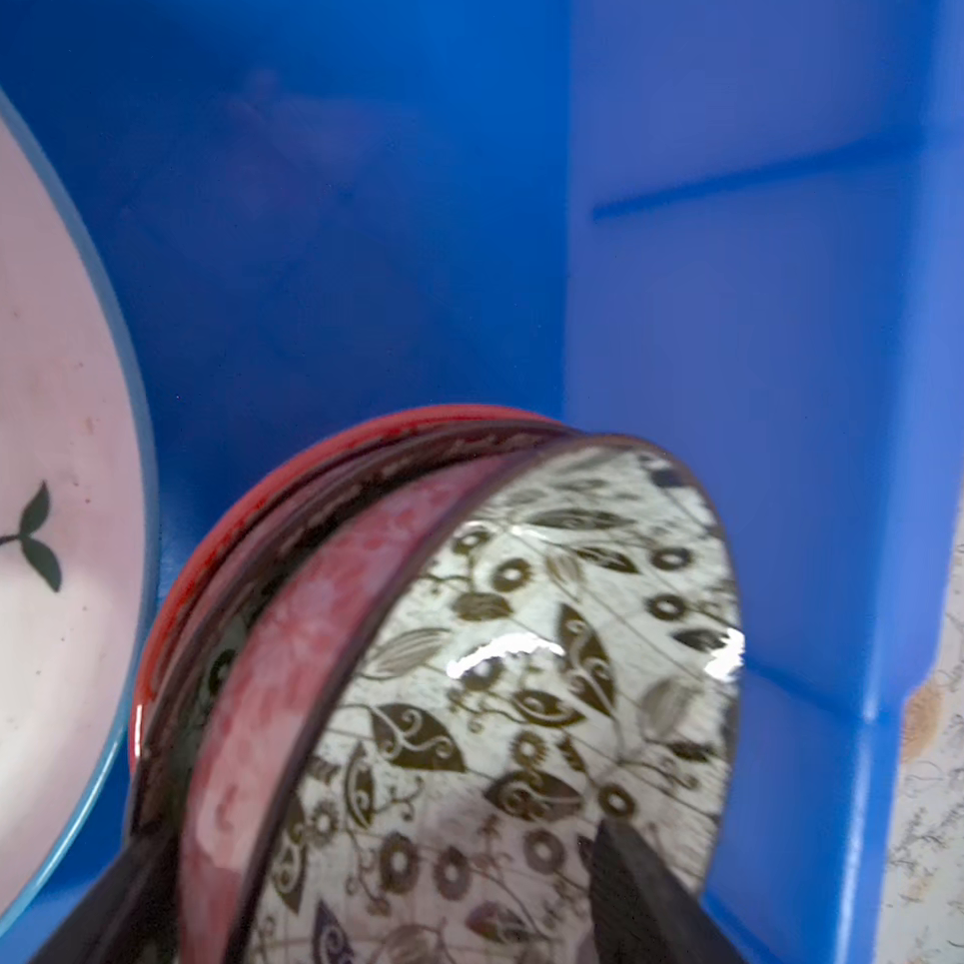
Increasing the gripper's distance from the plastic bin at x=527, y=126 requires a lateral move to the left.
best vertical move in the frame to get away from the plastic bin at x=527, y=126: down
